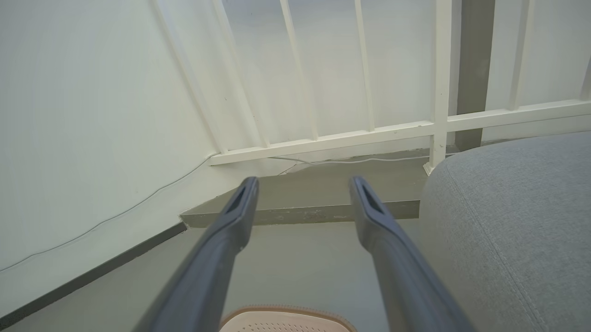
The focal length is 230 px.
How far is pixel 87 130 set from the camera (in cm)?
65.6

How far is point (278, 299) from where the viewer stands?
1.782 ft

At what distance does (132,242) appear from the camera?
0.811 metres

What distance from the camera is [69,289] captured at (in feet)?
2.423

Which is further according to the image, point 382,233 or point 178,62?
point 178,62

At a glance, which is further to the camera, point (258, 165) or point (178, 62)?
point (258, 165)

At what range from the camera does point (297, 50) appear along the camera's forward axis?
624mm

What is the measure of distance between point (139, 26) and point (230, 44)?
28.5 cm

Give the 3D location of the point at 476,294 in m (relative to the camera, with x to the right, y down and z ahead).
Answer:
(0.181, 0.128, 0.217)

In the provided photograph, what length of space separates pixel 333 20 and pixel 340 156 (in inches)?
19.26

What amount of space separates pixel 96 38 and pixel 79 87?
0.486ft

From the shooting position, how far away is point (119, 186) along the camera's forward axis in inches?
29.13

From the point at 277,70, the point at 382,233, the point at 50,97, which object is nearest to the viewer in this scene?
the point at 382,233

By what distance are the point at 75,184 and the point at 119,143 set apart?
179mm

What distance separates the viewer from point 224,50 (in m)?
0.790

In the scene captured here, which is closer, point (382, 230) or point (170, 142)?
point (382, 230)

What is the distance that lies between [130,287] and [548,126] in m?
1.417

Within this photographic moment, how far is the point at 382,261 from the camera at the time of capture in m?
0.070

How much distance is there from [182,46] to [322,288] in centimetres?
82.0

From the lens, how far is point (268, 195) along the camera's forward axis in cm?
84.7

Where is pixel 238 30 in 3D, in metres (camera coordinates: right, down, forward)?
(-0.206, -0.491, 0.812)

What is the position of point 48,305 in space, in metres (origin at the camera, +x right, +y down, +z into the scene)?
(-0.835, 0.472, 0.710)

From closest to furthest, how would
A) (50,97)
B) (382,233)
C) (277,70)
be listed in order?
(382,233) < (50,97) < (277,70)
